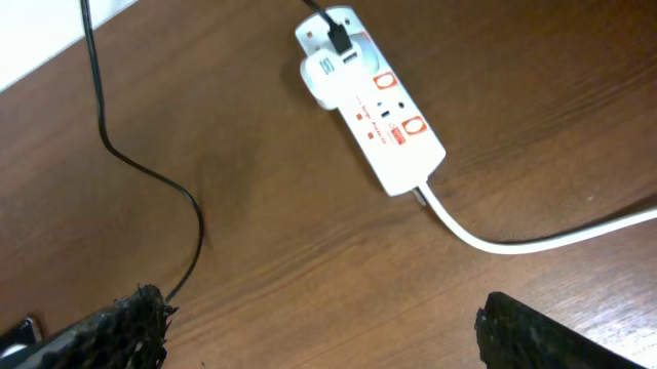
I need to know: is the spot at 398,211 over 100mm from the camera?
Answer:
yes
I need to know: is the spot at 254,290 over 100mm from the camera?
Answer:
yes
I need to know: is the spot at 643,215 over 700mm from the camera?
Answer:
no
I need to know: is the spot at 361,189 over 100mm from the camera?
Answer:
yes
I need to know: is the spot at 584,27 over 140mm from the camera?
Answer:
yes
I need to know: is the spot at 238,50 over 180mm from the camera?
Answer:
yes
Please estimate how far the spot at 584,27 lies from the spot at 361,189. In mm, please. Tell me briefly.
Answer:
The 3D distance between the spot at 584,27 and the spot at 361,189 comes to 268mm.
